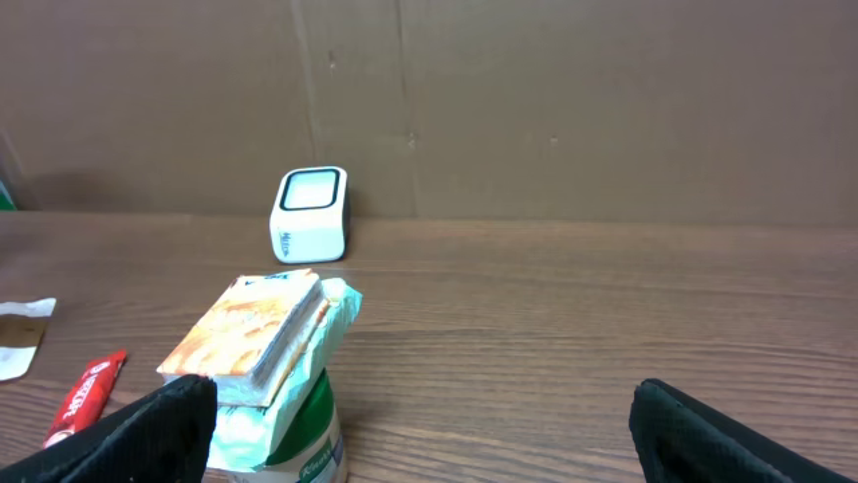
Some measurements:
- Would moving the gripper 41 cm in its pointing direction leave it still before the small red sachet?
1: No
2: Yes
- 1
- Give the up/down error between the gripper's forward axis and the small red sachet, measured in the wrist camera view.
1: up 19 cm
2: down 19 cm
- 2
- Give me the side offset to the small red sachet, measured from the fingertips.
1: left 27 cm
2: right 27 cm
- 1
